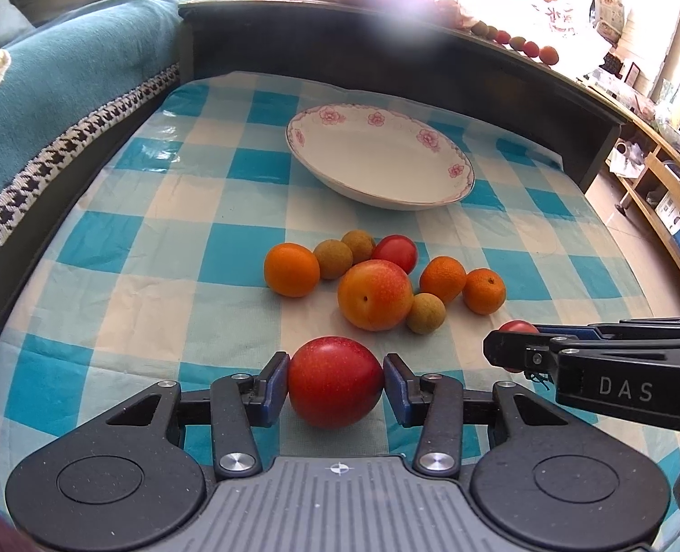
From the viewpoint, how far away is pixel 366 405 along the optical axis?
0.437 ft

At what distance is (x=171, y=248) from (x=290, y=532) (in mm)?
218

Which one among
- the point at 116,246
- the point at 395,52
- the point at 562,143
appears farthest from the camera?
the point at 562,143

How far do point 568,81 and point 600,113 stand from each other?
97 millimetres

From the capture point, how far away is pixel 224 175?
11.10 inches

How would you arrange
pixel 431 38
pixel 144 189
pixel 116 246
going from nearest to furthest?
pixel 116 246 → pixel 144 189 → pixel 431 38

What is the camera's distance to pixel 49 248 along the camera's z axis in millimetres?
181

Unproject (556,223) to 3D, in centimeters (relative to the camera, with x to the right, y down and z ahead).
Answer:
(25.0, -6.3, 33.2)

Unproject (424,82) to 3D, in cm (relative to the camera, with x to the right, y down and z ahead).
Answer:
(10.6, -24.5, 36.8)

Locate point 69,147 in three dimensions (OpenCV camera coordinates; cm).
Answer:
(-21.8, -10.5, 19.4)

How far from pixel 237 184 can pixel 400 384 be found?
0.230 metres

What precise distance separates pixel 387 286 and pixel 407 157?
211 millimetres

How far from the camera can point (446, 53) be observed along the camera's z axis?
0.330 m

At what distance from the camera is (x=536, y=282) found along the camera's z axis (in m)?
0.266

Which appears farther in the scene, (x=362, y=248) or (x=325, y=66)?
(x=325, y=66)

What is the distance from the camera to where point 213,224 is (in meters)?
0.242

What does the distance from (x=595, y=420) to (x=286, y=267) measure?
0.822 feet

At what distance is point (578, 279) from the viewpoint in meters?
0.276

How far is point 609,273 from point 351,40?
15.56 inches

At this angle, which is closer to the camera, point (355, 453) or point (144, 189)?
point (355, 453)

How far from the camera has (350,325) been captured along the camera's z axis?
20.8 centimetres

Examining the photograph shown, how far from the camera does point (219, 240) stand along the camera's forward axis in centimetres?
23.4

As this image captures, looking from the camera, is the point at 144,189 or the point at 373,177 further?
the point at 373,177
